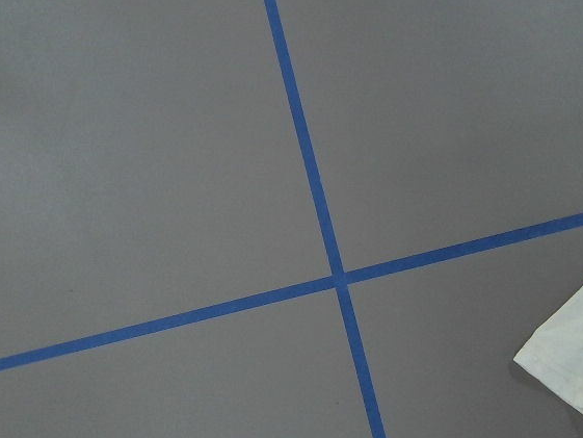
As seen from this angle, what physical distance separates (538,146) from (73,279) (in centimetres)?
40.6

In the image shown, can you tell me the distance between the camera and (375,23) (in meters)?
0.420

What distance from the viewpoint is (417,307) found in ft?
1.254

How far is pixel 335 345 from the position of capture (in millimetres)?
386

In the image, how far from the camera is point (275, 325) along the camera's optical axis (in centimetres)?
39.5

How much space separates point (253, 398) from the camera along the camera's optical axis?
38.9cm

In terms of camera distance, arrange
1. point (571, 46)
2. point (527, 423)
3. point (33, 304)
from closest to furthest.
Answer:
point (527, 423) → point (571, 46) → point (33, 304)

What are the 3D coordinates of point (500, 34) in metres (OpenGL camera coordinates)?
(0.174, 0.153, -0.404)

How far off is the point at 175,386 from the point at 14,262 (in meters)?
0.184

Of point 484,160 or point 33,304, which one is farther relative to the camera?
point 33,304

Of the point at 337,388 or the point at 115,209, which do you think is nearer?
the point at 337,388

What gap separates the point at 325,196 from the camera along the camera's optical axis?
404 mm

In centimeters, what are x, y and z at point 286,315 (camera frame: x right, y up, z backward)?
(-0.4, -7.9, -39.5)

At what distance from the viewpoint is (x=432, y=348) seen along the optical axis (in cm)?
37.7

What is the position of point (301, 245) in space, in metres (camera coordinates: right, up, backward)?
(0.009, -0.022, -0.401)

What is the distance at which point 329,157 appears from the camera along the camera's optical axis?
0.408 meters

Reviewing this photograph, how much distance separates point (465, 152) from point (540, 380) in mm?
185

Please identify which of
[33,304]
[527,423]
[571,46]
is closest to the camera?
[527,423]

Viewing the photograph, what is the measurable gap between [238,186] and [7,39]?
0.271m

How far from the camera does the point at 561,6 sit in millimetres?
400

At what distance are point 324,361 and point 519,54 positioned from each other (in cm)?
29.7

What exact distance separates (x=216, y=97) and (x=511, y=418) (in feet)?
1.169

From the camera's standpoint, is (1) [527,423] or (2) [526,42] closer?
(1) [527,423]
